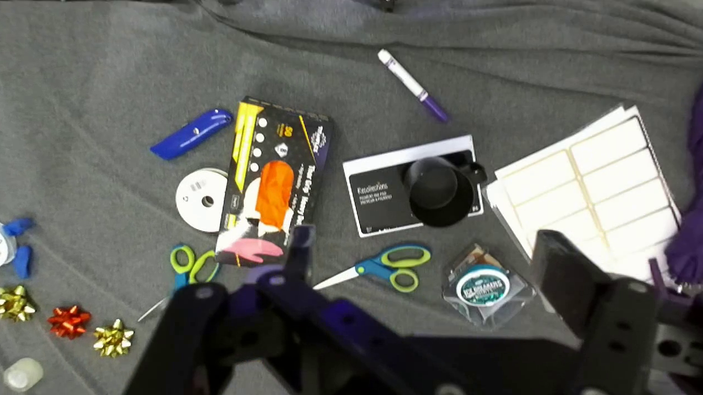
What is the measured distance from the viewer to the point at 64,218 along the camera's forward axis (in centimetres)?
69.1

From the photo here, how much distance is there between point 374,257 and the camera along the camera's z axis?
2.183 ft

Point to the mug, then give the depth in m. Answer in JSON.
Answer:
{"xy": [435, 192], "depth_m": 0.588}

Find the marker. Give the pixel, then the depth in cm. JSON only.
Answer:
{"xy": [410, 81], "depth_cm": 58.9}

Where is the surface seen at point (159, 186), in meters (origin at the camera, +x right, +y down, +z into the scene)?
(-0.313, -0.017, 0.667)

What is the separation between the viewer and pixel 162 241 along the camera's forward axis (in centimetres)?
68.5

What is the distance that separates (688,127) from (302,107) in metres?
0.563

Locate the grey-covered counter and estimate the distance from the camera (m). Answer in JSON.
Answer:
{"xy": [109, 70], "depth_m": 0.628}

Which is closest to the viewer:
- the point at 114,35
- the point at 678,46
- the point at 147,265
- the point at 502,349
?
the point at 502,349

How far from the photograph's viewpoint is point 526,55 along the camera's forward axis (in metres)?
0.575

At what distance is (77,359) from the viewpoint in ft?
2.480

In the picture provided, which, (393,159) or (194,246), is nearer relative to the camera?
(393,159)

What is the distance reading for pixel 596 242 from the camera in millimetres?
641

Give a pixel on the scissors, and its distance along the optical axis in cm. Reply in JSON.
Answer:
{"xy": [379, 267], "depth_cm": 66.1}

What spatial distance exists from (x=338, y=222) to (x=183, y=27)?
0.372 meters

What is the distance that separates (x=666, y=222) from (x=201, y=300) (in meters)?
0.739

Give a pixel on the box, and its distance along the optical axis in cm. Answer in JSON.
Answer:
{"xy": [277, 180], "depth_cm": 58.5}

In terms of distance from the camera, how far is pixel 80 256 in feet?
2.311

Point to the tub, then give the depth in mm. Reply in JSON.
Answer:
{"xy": [483, 287], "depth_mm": 612}

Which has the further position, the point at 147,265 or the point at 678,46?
the point at 147,265

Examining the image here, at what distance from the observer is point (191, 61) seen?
2.018ft

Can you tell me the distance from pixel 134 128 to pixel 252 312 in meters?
0.638

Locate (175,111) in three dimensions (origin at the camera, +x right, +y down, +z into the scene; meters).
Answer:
(-0.273, -0.135, 0.635)
